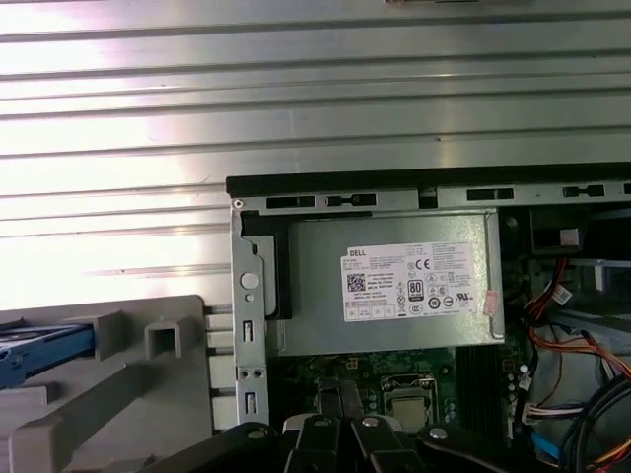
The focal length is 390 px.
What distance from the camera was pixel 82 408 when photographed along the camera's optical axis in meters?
0.271

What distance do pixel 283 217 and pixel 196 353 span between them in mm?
218

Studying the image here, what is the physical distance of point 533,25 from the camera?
394 millimetres

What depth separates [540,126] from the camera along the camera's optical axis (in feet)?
1.286

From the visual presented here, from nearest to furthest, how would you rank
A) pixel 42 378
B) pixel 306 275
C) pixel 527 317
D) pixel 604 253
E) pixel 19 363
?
pixel 306 275 < pixel 19 363 < pixel 604 253 < pixel 527 317 < pixel 42 378

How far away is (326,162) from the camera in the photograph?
38.5 cm

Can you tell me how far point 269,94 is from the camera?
38.6 centimetres

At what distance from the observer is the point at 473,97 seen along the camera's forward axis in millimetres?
391

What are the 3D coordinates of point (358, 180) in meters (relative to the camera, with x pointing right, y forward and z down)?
(0.023, 0.213, -0.033)

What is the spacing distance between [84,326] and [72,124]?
0.199 meters

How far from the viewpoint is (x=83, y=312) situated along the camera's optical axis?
370 millimetres

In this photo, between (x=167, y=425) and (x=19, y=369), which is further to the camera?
(x=167, y=425)

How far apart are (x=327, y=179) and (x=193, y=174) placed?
213 millimetres

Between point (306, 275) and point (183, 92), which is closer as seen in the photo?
point (306, 275)

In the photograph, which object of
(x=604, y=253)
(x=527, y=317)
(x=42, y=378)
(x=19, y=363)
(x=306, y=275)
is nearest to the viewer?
(x=306, y=275)

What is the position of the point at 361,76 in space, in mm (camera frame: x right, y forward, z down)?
(45, 389, -165)

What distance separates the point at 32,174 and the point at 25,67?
107mm

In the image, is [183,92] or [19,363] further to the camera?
[183,92]

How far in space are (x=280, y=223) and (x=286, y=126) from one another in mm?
200

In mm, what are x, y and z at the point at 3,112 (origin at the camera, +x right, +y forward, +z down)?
(-307, 379, -126)

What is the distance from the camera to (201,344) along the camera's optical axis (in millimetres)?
371

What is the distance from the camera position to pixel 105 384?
1.022 ft

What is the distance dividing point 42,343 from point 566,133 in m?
0.499
